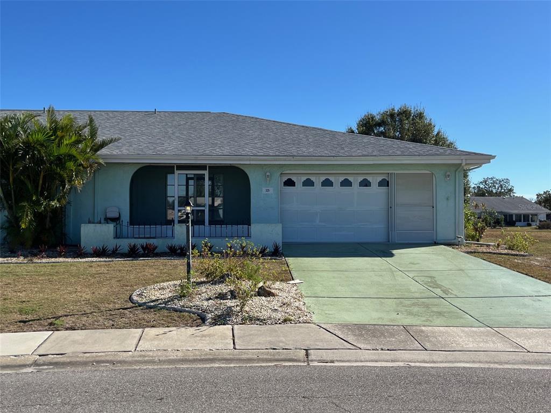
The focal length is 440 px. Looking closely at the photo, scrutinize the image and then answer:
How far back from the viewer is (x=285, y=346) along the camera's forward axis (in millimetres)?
5371

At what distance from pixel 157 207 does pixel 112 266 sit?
490cm

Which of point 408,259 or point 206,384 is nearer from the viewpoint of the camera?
point 206,384

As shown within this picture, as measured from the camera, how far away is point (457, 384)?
4375 mm

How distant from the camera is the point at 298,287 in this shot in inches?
334

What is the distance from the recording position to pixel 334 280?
9.23m

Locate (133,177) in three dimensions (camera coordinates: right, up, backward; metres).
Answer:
(-4.84, 1.00, -15.09)

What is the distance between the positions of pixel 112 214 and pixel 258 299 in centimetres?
787

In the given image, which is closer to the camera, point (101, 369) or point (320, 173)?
point (101, 369)

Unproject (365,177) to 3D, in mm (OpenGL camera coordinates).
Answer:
(2989, 973, -14648)

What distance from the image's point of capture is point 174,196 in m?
15.0

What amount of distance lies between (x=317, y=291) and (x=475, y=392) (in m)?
4.25

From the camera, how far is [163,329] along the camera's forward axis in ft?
19.5

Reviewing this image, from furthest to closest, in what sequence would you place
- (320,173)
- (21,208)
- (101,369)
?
(320,173) → (21,208) → (101,369)

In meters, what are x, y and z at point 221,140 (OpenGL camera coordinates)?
(-1.83, 2.25, -14.95)

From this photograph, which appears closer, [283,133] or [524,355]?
[524,355]

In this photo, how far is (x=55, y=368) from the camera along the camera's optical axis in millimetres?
4809

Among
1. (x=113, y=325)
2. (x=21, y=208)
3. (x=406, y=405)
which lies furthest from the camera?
(x=21, y=208)

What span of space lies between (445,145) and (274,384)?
36.1m

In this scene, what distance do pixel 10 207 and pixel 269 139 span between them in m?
8.07

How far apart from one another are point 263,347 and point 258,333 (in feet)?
1.64

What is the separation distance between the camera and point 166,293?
7.61 m

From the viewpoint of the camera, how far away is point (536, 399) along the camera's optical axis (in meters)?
4.05
